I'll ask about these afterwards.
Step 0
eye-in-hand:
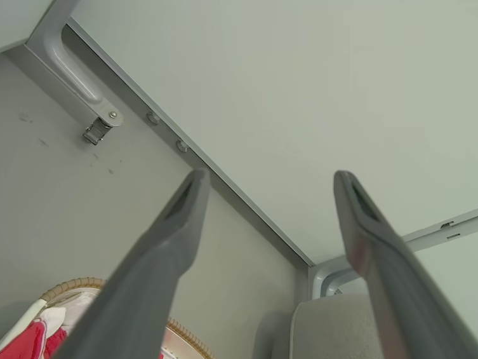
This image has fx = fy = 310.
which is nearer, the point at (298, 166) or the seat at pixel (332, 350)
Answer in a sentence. Of the point at (298, 166) and the seat at pixel (332, 350), the lower depth value goes to the seat at pixel (332, 350).
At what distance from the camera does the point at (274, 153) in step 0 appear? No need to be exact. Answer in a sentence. The distance from the camera to the point at (274, 153) in step 0 is 746 millimeters.
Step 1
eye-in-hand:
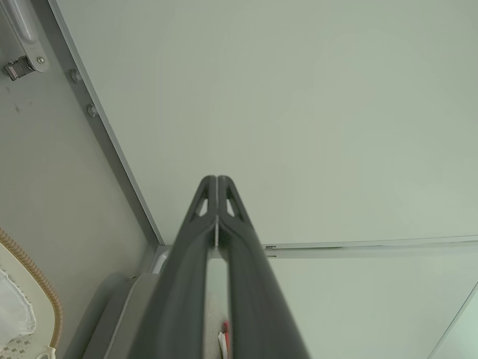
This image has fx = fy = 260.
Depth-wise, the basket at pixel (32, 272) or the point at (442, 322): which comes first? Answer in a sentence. Looking at the basket at pixel (32, 272) and the point at (442, 322), the camera sits closer to the basket at pixel (32, 272).
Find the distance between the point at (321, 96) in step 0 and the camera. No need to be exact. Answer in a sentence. In camera coordinates, the point at (321, 96) in step 0 has a depth of 632 millimeters.
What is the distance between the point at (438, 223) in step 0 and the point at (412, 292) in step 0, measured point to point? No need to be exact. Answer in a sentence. The estimated distance from the point at (412, 292) in step 0 to the point at (438, 223) in step 0 is 886 millimeters.
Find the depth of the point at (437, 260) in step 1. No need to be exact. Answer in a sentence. The camera sees the point at (437, 260) in step 1 at a depth of 870 millimeters.
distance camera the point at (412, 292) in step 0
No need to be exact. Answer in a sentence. Measured from the camera, the point at (412, 292) in step 0 is 64 millimeters away.
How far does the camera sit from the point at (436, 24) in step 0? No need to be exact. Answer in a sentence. The camera is separated from the point at (436, 24) in step 0 by 499 millimeters.
